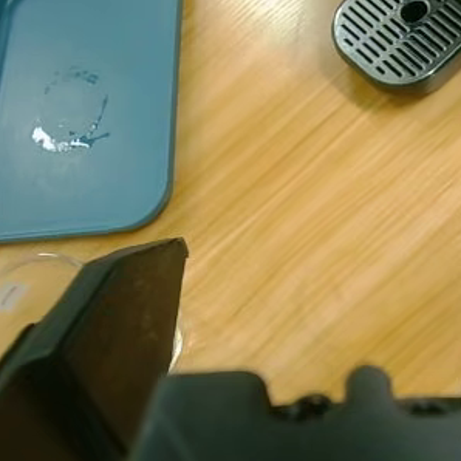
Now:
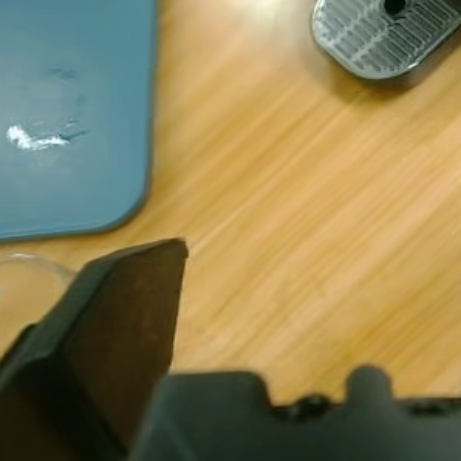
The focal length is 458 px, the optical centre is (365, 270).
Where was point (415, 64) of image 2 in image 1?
[433, 70]
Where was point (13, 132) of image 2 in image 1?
[37, 133]
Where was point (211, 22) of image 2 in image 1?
[232, 28]
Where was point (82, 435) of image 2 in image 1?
on the gripper
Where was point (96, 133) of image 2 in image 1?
[119, 136]
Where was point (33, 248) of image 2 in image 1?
[55, 247]
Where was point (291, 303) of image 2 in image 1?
[308, 306]
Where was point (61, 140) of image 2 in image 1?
[85, 141]
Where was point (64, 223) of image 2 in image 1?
[86, 224]
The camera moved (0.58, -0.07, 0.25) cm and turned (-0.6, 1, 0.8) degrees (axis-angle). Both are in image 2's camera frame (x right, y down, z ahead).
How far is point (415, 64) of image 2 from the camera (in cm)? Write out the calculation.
Same point in image 1: (433, 70)
Lens distortion: small
Corrected for the turn = (433, 70) rotated by (0.6, -1, -0.8) degrees = (422, 64)
Parallax in x = 422 − 415 = 7 px, too small to triangulate
Estimated depth ≈ 28.5 cm
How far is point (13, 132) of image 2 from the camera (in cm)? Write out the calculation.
Same point in image 1: (37, 133)
Lens distortion: small
Corrected for the turn = (37, 133) rotated by (0.6, -1, -0.8) degrees = (22, 131)
Parallax in x = 22 − 13 = 9 px, too small to triangulate
Estimated depth ≈ 33.9 cm
